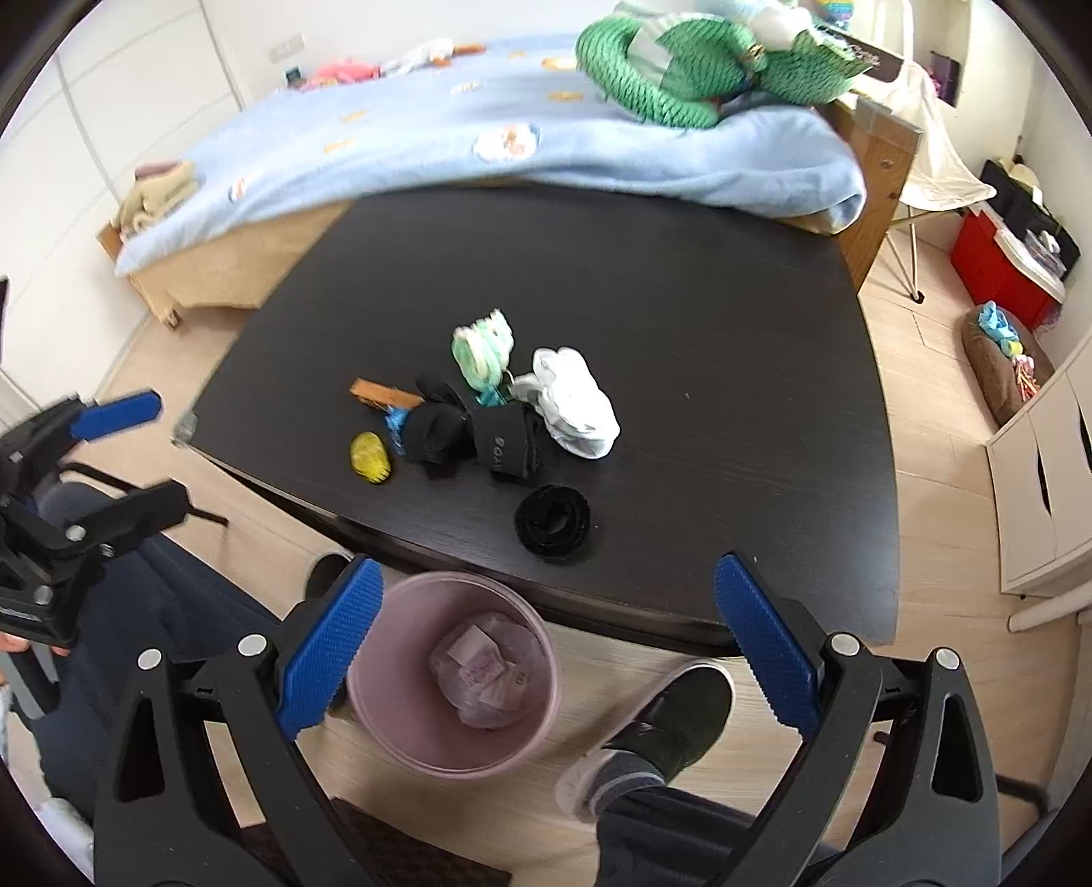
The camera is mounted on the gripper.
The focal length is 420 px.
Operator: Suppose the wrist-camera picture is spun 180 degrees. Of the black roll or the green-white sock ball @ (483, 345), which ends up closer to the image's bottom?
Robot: the green-white sock ball
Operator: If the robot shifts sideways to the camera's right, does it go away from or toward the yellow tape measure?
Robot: away from
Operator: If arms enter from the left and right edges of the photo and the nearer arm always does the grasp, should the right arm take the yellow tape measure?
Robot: no
